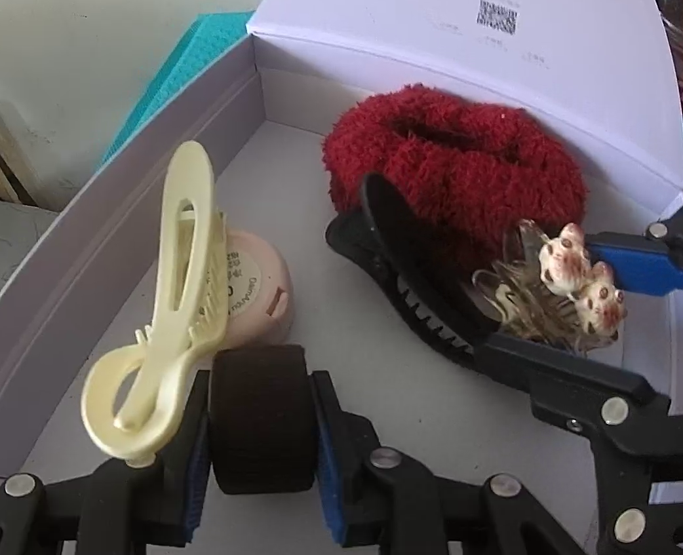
Depth of the surface at x=30, y=358 from the viewer? A rough figure will do. -> About 116 millimetres.
Would you say the surface at x=291, y=88 or the surface at x=470, y=502 is farther from the camera? -> The surface at x=291, y=88.
Tell me by how much the surface at x=58, y=125 is farther from the camera than the surface at x=240, y=455. A rough figure will do. -> About 447 millimetres.
What is the distance between the camera and the surface at x=39, y=132? A rough figure will do. -> About 541 millimetres.
Checking: how far is the surface at x=470, y=502 from the surface at x=39, y=132? A rough figure will do. -> About 795 millimetres.
So how far away from us is the surface at x=16, y=145 in this picture? A rough figure will do. -> About 557 millimetres.
Could you work out the distance between the surface at x=58, y=125 and the surface at x=16, y=145? A rough figure will do. -> About 135 millimetres.
